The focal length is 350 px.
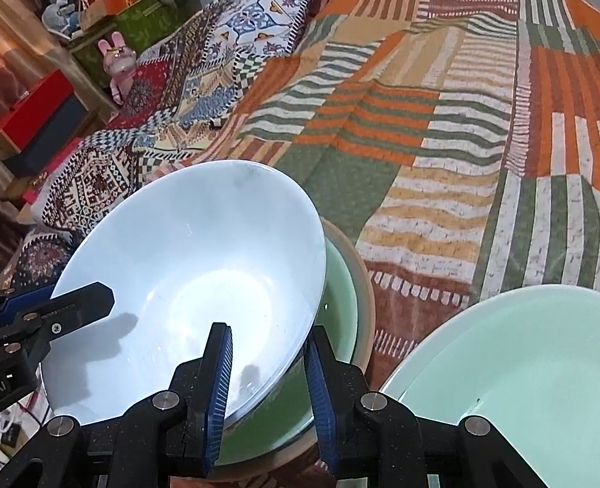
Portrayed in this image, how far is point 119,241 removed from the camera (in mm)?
177

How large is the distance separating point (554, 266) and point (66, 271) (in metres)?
0.273

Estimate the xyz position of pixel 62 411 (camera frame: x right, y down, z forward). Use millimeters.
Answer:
(-104, 76, 115)

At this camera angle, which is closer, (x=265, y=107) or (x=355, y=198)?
(x=355, y=198)

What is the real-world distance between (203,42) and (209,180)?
25.40 inches

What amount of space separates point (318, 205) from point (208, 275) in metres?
0.109

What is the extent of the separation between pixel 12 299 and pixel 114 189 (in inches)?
20.01

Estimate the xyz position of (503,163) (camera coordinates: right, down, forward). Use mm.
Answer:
(153, -60, 223)

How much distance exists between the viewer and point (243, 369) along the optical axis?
0.478 ft

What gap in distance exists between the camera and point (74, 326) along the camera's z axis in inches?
5.20

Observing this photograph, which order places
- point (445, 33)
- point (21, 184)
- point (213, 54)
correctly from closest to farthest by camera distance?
point (445, 33), point (213, 54), point (21, 184)

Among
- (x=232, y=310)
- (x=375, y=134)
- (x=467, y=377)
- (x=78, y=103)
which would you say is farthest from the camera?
(x=78, y=103)

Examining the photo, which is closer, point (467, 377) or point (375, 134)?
point (467, 377)

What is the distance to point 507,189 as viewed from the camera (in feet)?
0.654

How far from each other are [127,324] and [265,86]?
44.7cm

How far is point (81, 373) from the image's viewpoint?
0.138 m

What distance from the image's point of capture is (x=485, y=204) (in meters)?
0.206

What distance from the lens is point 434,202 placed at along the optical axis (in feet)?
0.743

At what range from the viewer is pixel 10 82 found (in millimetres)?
989

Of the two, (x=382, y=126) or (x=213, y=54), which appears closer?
(x=382, y=126)

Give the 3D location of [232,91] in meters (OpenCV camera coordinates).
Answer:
(-0.113, -0.272, 0.566)

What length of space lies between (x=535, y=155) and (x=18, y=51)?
5.805 ft

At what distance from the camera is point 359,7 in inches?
21.86
